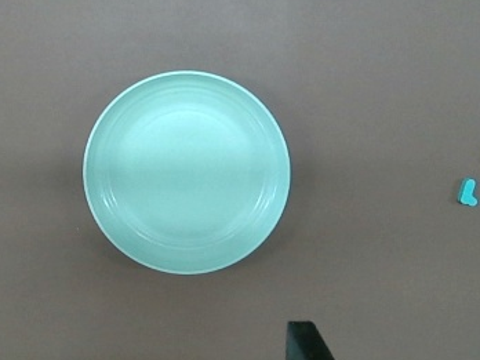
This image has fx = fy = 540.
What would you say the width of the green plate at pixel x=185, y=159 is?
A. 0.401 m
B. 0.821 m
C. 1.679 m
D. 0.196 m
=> D. 0.196 m
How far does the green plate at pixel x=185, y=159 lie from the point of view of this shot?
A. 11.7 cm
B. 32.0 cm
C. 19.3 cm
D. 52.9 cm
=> D. 52.9 cm
